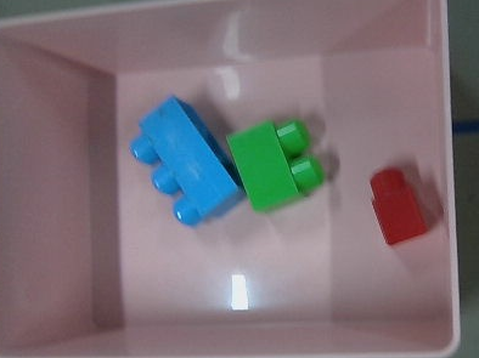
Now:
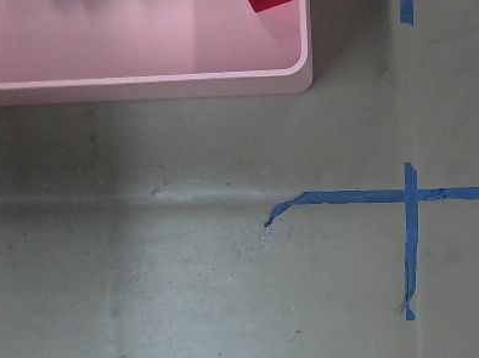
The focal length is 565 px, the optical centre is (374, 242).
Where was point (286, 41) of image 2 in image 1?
[420, 274]
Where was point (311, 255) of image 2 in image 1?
out of view
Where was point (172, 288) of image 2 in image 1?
out of view
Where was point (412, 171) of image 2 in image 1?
out of view
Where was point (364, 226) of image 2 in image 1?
out of view
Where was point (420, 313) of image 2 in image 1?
out of view
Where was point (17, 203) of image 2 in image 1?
out of view
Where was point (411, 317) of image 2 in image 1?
out of view
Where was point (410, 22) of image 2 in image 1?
out of view
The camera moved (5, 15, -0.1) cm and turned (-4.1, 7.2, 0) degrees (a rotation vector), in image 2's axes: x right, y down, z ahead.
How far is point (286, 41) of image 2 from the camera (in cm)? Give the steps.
In image 1: (420, 274)
Lens distortion: small
With the camera's turn undone = (420, 274) rotated by (4.1, -7.2, 0) degrees = (349, 233)
Disparity in y = 233 - 41 = 192 px
Pixels from centre = 233 - 242 = -9 px
Depth = (focal length * move down - pixels from centre * move ahead) / disparity = (565 * 15 - (-9) * (-0.1)) / 192 = (8475 - 0.9) / 192 = 8474.1 / 192 = 44.1 cm
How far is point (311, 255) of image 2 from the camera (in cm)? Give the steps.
In image 1: out of view, so can't triangulate
Estimated depth ~ 45.8 cm
